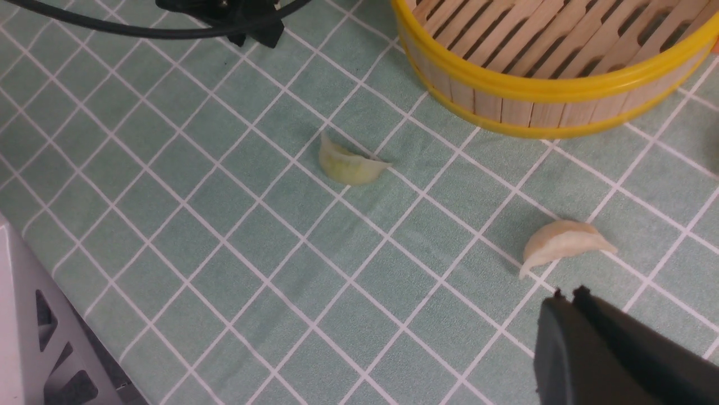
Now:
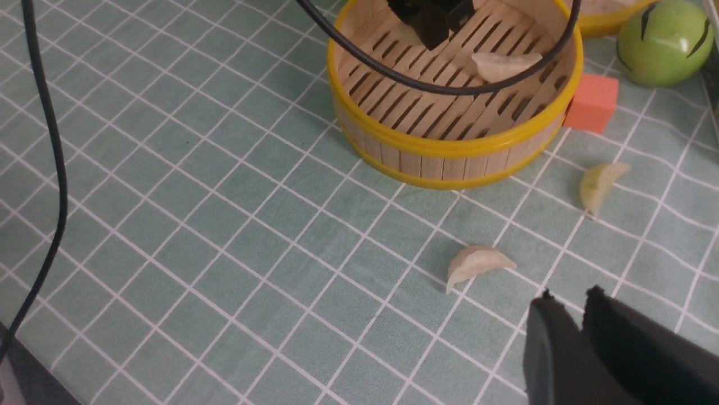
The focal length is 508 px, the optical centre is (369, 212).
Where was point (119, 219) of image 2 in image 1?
[152, 154]
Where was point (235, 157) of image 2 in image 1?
[277, 85]
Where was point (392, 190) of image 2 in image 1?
[463, 136]
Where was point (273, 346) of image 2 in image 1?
[309, 318]
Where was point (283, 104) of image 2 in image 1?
[336, 15]
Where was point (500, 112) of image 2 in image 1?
[621, 32]
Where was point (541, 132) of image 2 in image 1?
[679, 69]
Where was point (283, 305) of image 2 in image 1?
[322, 271]
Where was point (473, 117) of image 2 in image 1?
[581, 38]
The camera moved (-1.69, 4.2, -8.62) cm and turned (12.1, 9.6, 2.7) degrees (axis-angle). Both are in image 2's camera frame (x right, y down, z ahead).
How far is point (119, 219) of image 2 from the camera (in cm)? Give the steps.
Same point in image 1: (152, 154)
Lens distortion: small
Without the rotation = (152, 154) rotated by (-12.1, -9.6, -2.7) degrees = (42, 275)
Shift in x = 42 - 119 = -77 px
Pixels from centre = 42 - 369 = -327 px
Depth = (focal length × move right - pixels from centre × move ahead) / shift = (508 × (-1.69) - (-327) × (-8.62)) / (-77) = (-858.52 - 2818.74) / (-77) = -3677.26 / (-77) = 47.8 cm
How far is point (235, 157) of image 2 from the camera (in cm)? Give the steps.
Same point in image 1: (277, 85)
Lens distortion: small
Without the rotation = (277, 85) rotated by (-12.1, -9.6, -2.7) degrees = (186, 198)
Shift in x = 186 - 235 = -49 px
Pixels from centre = 186 - 369 = -183 px
Depth = (focal length × move right - pixels from centre × move ahead) / shift = (508 × (-1.69) - (-183) × (-8.62)) / (-49) = (-858.52 - 1577.46) / (-49) = -2435.98 / (-49) = 49.7 cm
